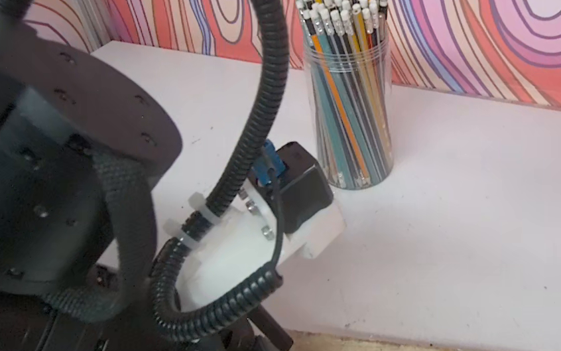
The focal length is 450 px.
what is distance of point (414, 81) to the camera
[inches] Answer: 25.0 inches
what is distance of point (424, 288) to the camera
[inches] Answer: 14.5 inches
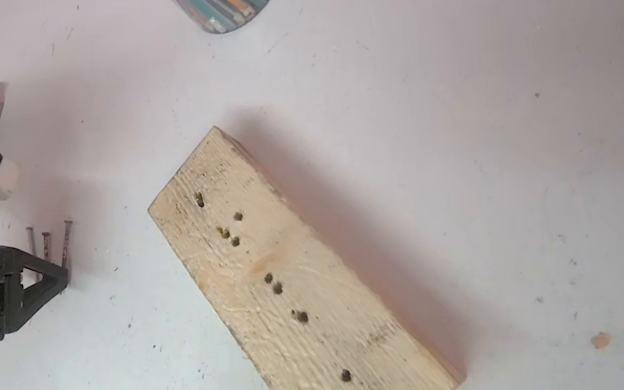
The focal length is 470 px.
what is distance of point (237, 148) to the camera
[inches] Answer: 13.0 inches
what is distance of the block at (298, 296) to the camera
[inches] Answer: 11.2 inches
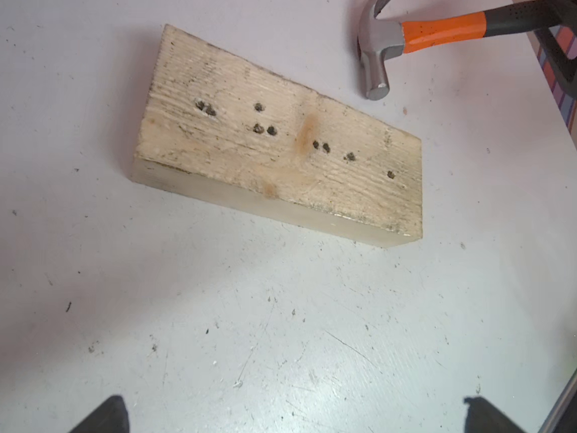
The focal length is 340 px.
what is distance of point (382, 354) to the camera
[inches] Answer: 10.2 inches
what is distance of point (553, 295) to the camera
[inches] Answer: 15.1 inches
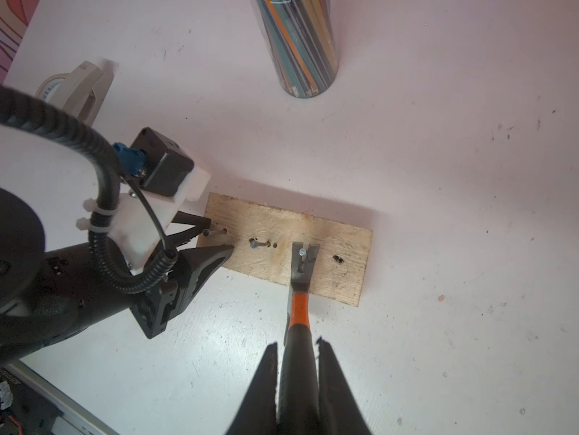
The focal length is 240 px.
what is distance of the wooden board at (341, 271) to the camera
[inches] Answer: 10.3 inches
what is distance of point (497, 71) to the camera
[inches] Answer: 11.4 inches
